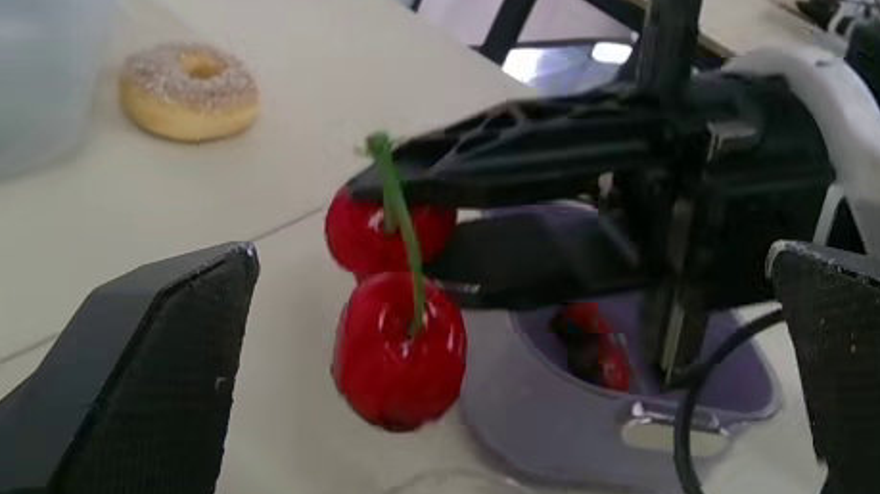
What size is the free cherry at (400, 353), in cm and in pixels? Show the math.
Physical size ≈ 2.8 cm
Edge pixels: (391, 430), (410, 280)
Size in the image = √((410 - 391)² + (430 - 280)²) = 151 px
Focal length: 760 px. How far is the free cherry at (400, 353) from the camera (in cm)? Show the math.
Depth = focal length × physical size / size in the image = 760 × 2.8 / 151 = 14.1 cm
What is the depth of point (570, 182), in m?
0.162
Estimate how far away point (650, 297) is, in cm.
18.8
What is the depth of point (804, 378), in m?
0.095
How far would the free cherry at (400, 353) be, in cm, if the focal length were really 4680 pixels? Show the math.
Depth = focal length × physical size / size in the image = 4680 × 2.8 / 151 = 86.8 cm
